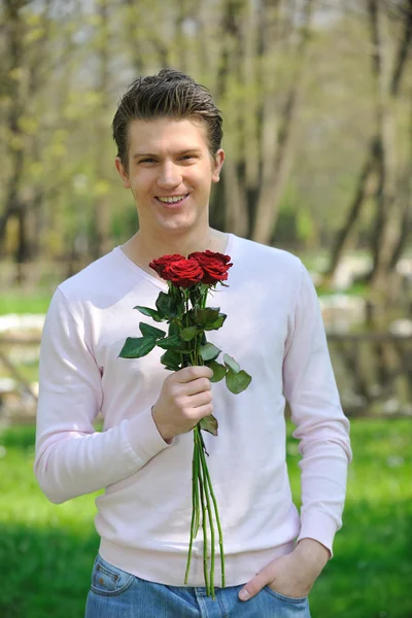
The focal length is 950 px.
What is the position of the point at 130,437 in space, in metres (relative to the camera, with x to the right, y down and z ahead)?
(-0.17, 0.29, 2.18)

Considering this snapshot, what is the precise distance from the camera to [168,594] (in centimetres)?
222

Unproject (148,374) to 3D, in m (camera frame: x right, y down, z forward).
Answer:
(-0.14, 0.16, 2.26)

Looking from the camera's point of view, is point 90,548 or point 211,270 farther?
point 90,548

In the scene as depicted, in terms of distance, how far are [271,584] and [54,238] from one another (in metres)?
39.2

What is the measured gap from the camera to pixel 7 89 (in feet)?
27.7

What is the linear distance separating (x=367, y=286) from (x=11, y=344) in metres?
18.2

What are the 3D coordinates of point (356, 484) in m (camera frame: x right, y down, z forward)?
(1.16, 1.35, 7.30)

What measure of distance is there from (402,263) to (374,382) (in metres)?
30.0

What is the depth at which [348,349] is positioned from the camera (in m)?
11.9

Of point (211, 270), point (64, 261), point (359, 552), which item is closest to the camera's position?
point (211, 270)

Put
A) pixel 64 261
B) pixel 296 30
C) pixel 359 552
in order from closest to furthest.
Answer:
pixel 359 552 → pixel 296 30 → pixel 64 261

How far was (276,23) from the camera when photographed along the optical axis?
13.7 meters

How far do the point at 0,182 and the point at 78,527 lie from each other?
11029 millimetres

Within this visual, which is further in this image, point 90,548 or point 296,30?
point 296,30

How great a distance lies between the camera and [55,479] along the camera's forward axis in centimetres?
226

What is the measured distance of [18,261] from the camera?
3209 centimetres

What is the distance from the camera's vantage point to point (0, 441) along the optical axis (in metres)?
9.06

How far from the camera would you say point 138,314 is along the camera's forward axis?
2299mm

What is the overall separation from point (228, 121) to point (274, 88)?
0.89m

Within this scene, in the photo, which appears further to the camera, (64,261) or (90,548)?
(64,261)

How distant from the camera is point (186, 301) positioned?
2105 mm

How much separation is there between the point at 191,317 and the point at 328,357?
48 centimetres
